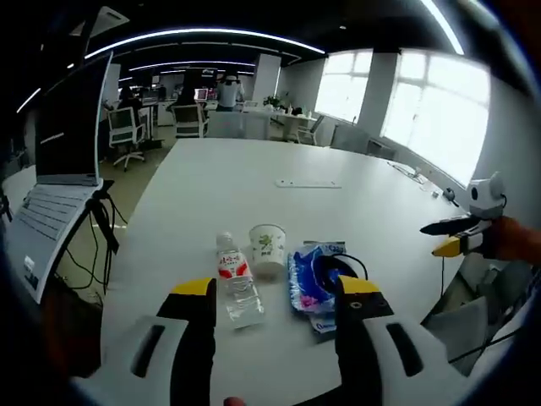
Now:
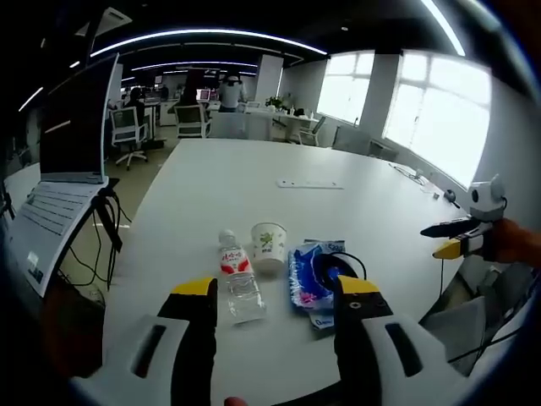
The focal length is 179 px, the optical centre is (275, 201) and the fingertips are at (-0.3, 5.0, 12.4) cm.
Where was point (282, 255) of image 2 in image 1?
[282, 257]
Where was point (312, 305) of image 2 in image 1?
[313, 309]
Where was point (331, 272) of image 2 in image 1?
[332, 274]
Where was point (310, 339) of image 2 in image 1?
[311, 343]
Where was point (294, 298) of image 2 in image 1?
[294, 301]
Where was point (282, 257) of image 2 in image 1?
[282, 260]
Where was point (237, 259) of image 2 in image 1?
[235, 263]
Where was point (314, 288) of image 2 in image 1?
[315, 291]
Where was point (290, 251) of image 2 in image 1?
[289, 253]
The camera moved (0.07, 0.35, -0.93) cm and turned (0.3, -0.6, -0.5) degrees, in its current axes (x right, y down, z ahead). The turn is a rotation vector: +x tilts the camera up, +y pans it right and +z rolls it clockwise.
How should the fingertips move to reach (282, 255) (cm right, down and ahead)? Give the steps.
Match in image 1: (282, 257)
Lens distortion: small
Corrected for the turn = (282, 257) rotated by (-0.3, 0.6, 0.5) degrees = (283, 258)
Shift in y = 258 - 255 = 3 px, too small to triangulate
Estimated depth ≈ 31.0 cm
Right of the camera ≈ 1.2 cm
Down from the camera ≈ 9.6 cm
From the fingertips = (right, down, depth) - fingertips = (1.2, 9.6, 31.0) - (-0.3, 5.0, 12.4) = (1.5, 4.6, 18.6) cm
Between the fingers? no
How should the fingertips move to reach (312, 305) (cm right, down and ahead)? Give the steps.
Match in image 1: (313, 309)
Lens distortion: too large to triangulate
Estimated depth ≈ 24.7 cm
Right of the camera ≈ 5.8 cm
Down from the camera ≈ 16.7 cm
From the fingertips = (right, down, depth) - fingertips = (5.8, 16.7, 24.7) - (-0.3, 5.0, 12.4) = (6.1, 11.7, 12.3) cm
Between the fingers? no
